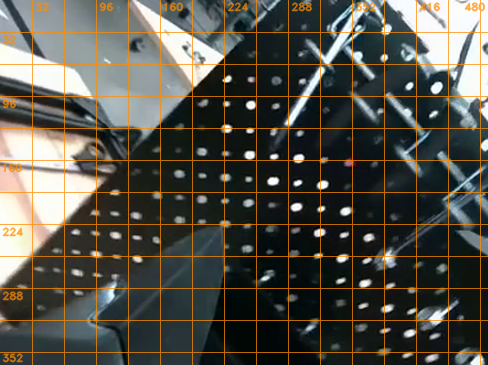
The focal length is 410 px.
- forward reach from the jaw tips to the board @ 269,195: 0.19 m.
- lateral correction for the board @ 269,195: 0.03 m to the left.
